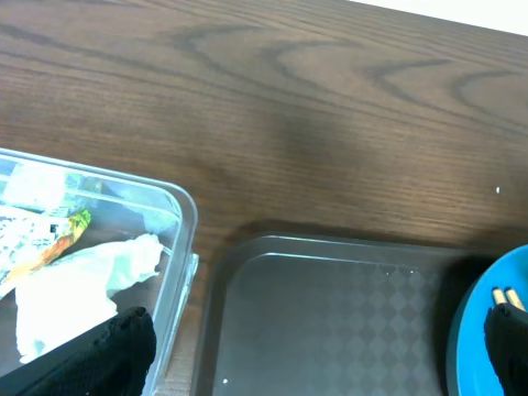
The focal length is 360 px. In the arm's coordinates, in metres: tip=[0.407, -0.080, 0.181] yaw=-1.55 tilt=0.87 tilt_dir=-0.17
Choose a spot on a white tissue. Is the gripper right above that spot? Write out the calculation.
White tissue: pixel (64, 293)
Spot straight below the gripper: (261, 338)
Gap right in the picture ≈ -0.129 m
Gap up in the picture ≈ 0.025 m
Picture right, in the arm's axes = (cos(yaw), sin(yaw)) = (cos(-1.55), sin(-1.55)) = (0.021, -1.000)
Picture up, in the arm's axes = (-sin(yaw), cos(yaw)) = (1.000, 0.021)
Move = gap right · picture right + gap up · picture up = -0.129 · (0.021, -1.000) + 0.025 · (1.000, 0.021) = (0.022, 0.130) m
New position = tip + move = (0.407, -0.080) + (0.022, 0.130) = (0.429, 0.050) m
Distance to move = √(0.022² + 0.130²) = 0.132 m
Lined up (within 0.02 m)? 0.132 ≥ 0.02, so no
